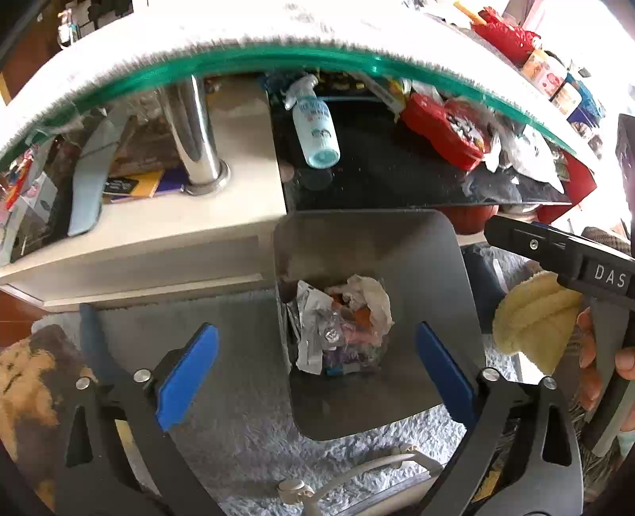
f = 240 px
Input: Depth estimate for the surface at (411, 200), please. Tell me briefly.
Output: Maybe 270 millimeters.
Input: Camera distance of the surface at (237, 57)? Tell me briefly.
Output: The camera is 66 millimeters from the surface at (237, 57).
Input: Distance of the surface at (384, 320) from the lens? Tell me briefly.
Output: Roughly 371 millimeters.
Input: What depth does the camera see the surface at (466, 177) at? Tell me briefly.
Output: Estimated at 316 millimeters.
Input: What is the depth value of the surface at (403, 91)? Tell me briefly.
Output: About 295 millimeters.
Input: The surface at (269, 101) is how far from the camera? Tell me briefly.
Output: Maybe 296 millimeters.
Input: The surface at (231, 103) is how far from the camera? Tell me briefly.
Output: The depth is 281 millimeters.
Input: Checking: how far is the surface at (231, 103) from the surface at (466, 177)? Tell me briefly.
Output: Estimated: 366 millimeters.
